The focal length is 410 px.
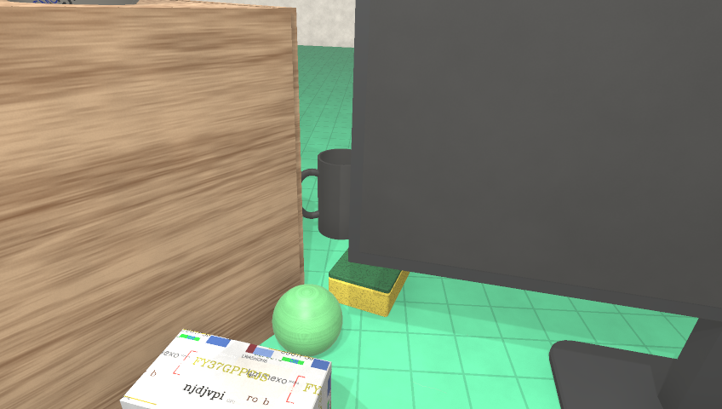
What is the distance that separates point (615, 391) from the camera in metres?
0.363

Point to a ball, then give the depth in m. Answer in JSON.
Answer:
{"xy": [307, 319], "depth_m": 0.363}

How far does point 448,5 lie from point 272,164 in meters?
0.186

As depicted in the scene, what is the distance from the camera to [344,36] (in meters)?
2.746

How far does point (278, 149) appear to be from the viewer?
1.139ft

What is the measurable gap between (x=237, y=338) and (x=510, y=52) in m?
0.324

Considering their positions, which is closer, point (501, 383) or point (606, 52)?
point (606, 52)

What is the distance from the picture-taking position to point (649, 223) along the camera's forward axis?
262mm

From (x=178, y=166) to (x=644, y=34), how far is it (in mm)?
290

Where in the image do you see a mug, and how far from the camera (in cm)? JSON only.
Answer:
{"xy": [332, 192], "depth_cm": 55.8}

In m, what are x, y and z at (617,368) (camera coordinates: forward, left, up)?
(0.386, -0.240, -0.153)

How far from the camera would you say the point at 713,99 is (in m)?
0.225

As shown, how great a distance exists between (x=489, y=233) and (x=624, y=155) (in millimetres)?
93

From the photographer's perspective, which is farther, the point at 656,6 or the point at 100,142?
the point at 100,142

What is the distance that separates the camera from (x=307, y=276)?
0.510 metres

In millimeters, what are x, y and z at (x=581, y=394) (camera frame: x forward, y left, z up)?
(359, -192, -165)

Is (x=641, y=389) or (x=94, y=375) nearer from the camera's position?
(x=94, y=375)

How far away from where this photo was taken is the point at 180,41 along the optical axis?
0.256 m

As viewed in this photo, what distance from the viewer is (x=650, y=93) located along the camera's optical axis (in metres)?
0.230
